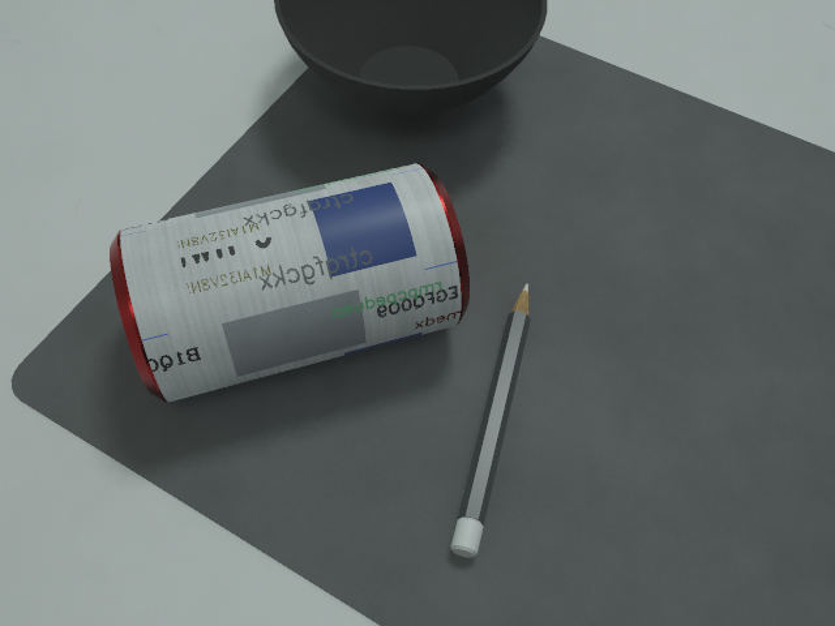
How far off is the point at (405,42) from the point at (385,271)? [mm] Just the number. 191
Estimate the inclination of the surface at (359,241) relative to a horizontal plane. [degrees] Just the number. 21
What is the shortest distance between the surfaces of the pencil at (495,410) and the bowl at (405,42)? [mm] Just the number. 86
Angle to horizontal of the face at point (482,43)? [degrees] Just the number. 49
